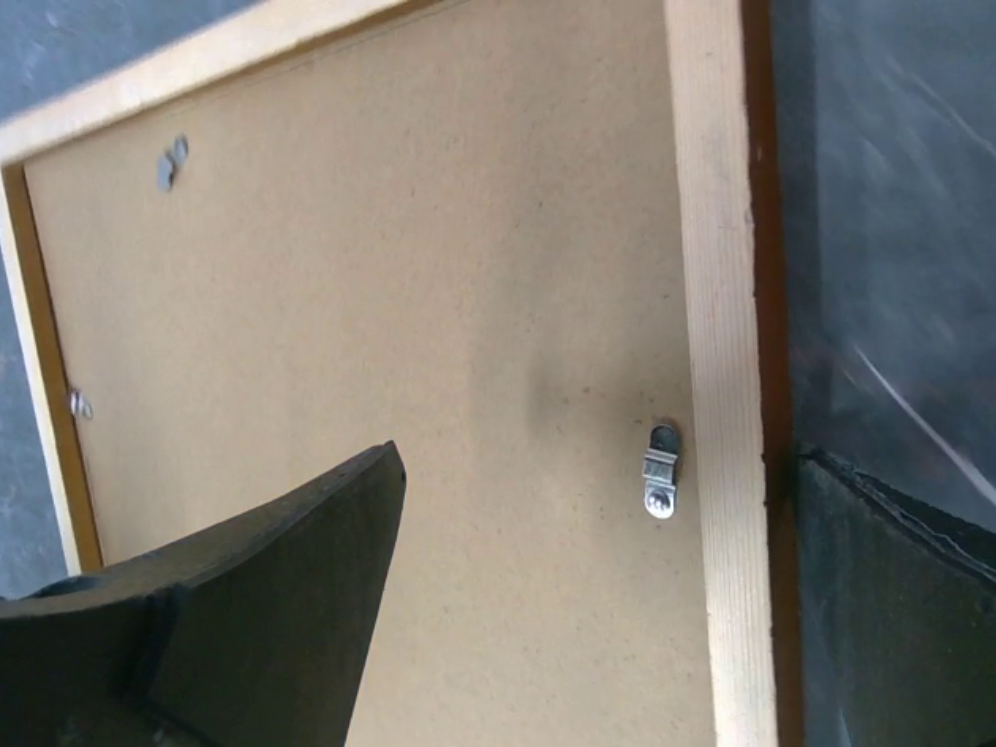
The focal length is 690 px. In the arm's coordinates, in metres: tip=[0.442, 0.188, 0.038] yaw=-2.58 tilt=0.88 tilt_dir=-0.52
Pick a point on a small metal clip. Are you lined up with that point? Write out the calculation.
Small metal clip: at (661, 451)
Where the gripper would land, going straight down: (636, 440)
Error right in the image: about 0.008 m
Error up in the image: about -0.001 m
Image right, in the arm's axes = (cos(yaw), sin(yaw)) = (cos(-2.58), sin(-2.58)) = (-0.846, -0.533)
Image up, in the arm's axes = (-sin(yaw), cos(yaw)) = (0.533, -0.846)
Move = error right * image right + error up * image up = 0.008 * (-0.846, -0.533) + (-0.001) * (0.533, -0.846) = (-0.007, -0.003) m
Target = tip + move = (0.442, 0.188) + (-0.007, -0.003) = (0.435, 0.185) m
Distance to move = sqrt((-0.007)^2 + (-0.003)^2) = 0.008 m
Lined up (within 0.02 m)? 0.008 < 0.02, so yes
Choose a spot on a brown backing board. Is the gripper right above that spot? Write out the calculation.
Brown backing board: at (275, 35)
Where the gripper would land, going straight down: (636, 440)
Error right in the image: about -0.121 m
Error up in the image: about 0.113 m
Image right, in the arm's axes = (cos(yaw), sin(yaw)) = (cos(-2.58), sin(-2.58)) = (-0.846, -0.533)
Image up, in the arm's axes = (-sin(yaw), cos(yaw)) = (0.533, -0.846)
Move = error right * image right + error up * image up = -0.121 * (-0.846, -0.533) + 0.113 * (0.533, -0.846) = (0.163, -0.031) m
Target = tip + move = (0.442, 0.188) + (0.163, -0.031) = (0.605, 0.157) m
Distance to move = sqrt(0.163^2 + (-0.031)^2) = 0.166 m
Lined up (within 0.02 m)? 0.166 >= 0.02, so no
